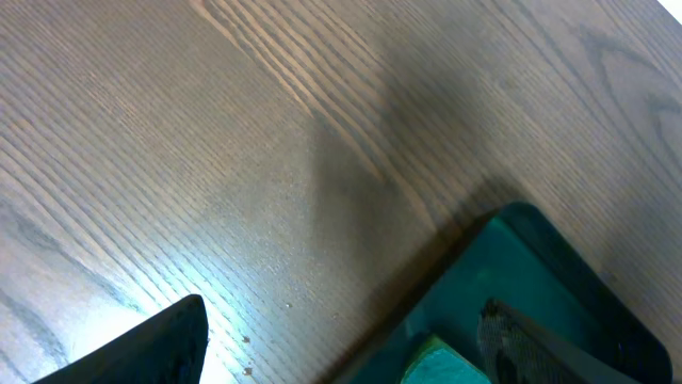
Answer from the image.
far object the spot at (585, 348) vs the spot at (237, 351):
spot at (585, 348)
distance camera to the spot at (369, 351) (cm):
24.9
camera-to-spot at (554, 269) distance (cm):
28.3
the spot at (308, 366) z distance from camera (cm):
25.1
depth reading for the spot at (380, 277) (cm):
26.8
depth to the spot at (532, 99) (cm):
31.3
point-to-point distance the spot at (532, 99)–the spot at (380, 277) (cm):
21.2
